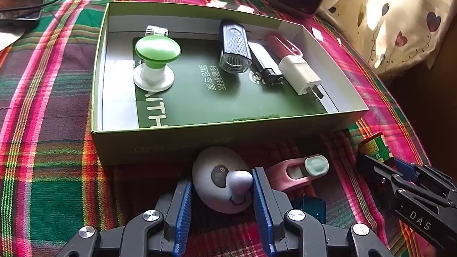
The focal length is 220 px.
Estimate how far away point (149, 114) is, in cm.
14.7
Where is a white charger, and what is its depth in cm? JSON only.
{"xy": [299, 74], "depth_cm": 21.0}
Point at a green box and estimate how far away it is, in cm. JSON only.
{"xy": [165, 139], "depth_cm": 11.1}
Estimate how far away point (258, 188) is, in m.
0.099
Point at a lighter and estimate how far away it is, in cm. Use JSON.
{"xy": [268, 65], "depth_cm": 21.5}
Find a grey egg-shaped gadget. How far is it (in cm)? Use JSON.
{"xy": [218, 178], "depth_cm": 11.2}
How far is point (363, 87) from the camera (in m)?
0.305
